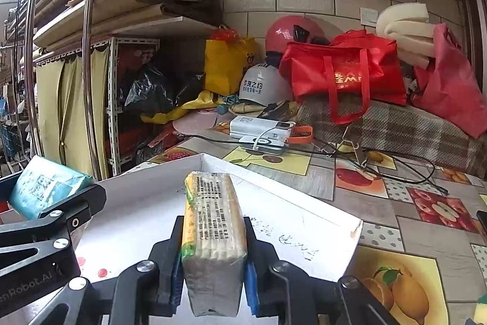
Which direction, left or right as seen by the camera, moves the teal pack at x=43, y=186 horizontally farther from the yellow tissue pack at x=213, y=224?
left
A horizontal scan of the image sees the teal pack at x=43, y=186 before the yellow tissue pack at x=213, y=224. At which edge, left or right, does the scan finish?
right
